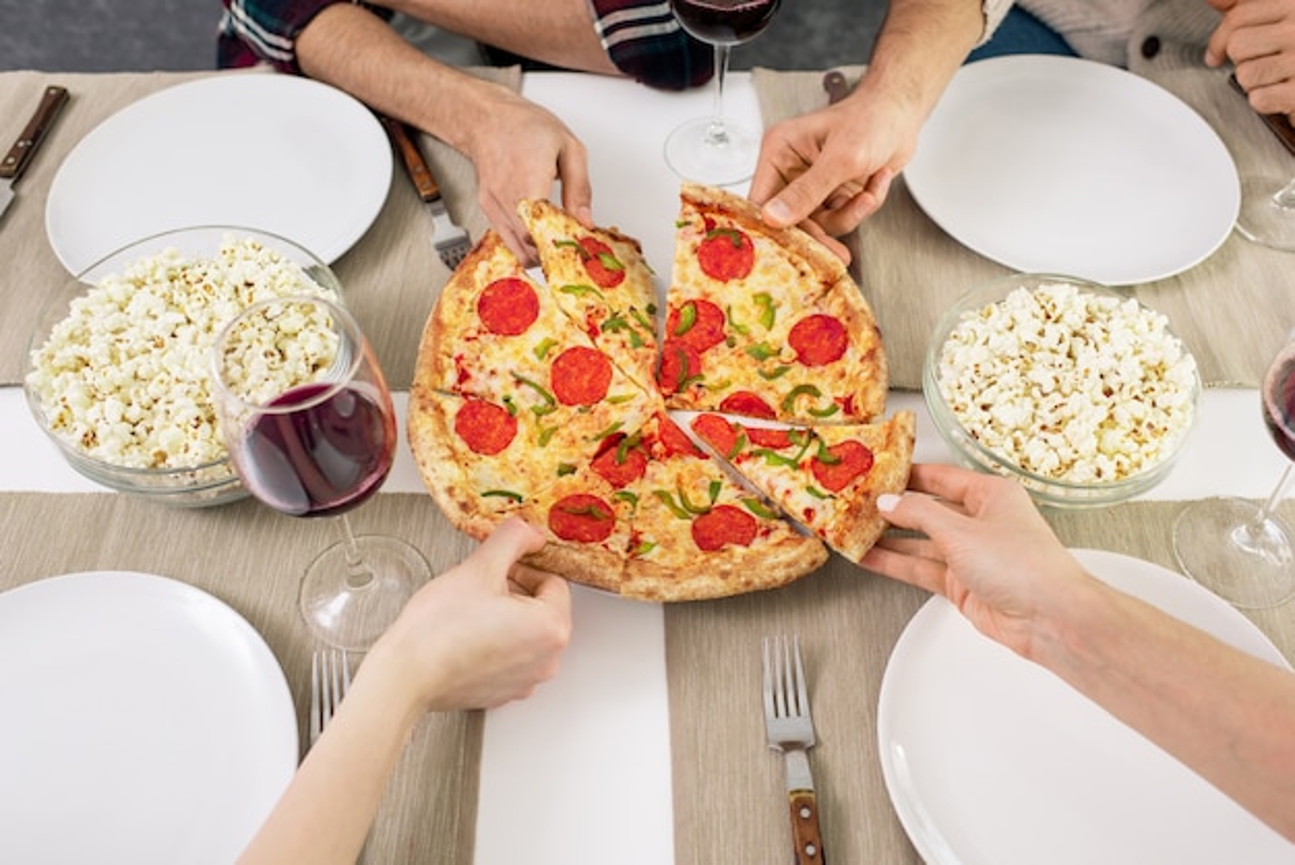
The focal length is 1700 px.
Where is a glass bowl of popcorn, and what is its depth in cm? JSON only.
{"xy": [156, 359], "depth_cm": 104.7}
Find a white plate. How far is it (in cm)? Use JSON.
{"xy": [224, 168], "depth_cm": 122.9}
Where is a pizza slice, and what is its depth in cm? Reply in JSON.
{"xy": [764, 321], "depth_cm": 115.9}
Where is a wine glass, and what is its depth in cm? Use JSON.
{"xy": [317, 454], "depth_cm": 90.7}
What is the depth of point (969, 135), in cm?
124.7
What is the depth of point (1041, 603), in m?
0.919
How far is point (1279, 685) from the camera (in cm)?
89.0
